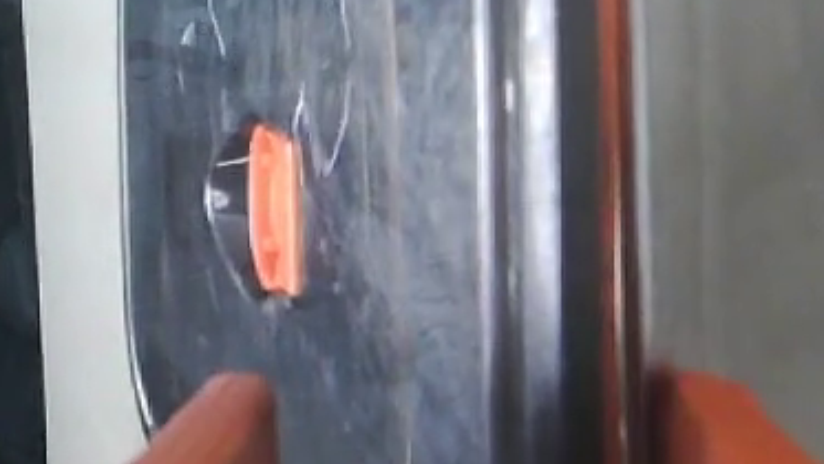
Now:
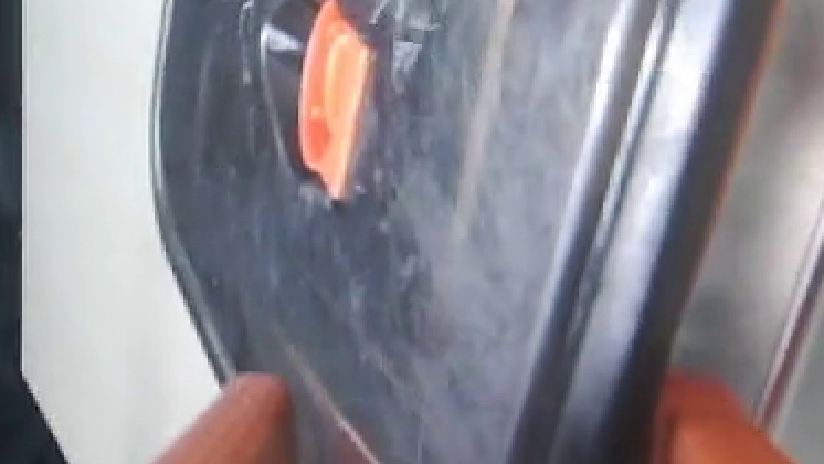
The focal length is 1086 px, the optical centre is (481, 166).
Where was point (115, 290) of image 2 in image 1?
[121, 394]
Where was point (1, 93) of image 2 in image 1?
[31, 205]
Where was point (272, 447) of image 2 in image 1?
on the gripper
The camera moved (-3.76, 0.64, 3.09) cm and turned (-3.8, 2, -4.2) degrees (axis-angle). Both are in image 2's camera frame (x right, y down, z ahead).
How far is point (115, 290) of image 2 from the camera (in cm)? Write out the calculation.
In image 1: (121, 394)
Lens distortion: small
With the camera's turn undone = (121, 394) rotated by (3.8, -2, 4.2) degrees = (69, 294)
Parallax in x = 69 - 115 = -46 px
Pixels from centre = 69 - 481 = -412 px
Depth = (focal length × move right - pixels from centre × move ahead) / parallax = (1086 × (-3.76) - (-412) × 3.09) / (-46) = (-4083.36 - (-1273.08)) / (-46) = -2810.28 / (-46) = 61.1 cm
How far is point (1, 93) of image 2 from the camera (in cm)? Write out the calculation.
In image 1: (31, 205)
Lens distortion: small
With the camera's turn undone = (31, 205) rotated by (3.8, -2, 4.2) degrees = (-13, 98)
Parallax in x = -13 - 1 = -14 px
Pixels from centre = -13 - 481 = -494 px
Depth = (focal length × move right - pixels from centre × move ahead) / parallax = (1086 × (-3.76) - (-494) × 3.09) / (-14) = (-4083.36 - (-1526.46)) / (-14) = -2556.9 / (-14) = 182.6 cm
